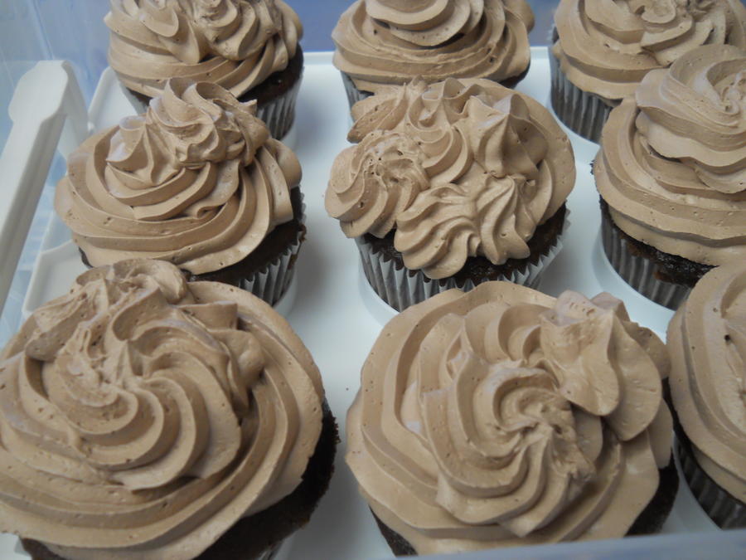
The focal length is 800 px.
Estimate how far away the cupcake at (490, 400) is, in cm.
18.5
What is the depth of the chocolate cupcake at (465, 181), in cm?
24.3
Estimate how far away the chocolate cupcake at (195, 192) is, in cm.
23.5
